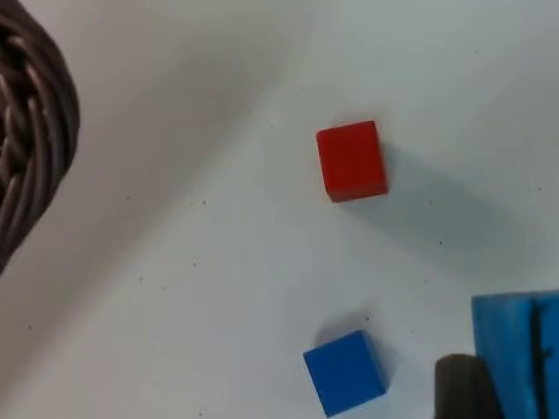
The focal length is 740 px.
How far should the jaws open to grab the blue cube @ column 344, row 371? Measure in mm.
30
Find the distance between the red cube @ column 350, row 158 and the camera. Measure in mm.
348
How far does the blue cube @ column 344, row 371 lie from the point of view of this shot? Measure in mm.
328
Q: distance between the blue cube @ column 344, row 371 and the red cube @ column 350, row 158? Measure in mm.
98
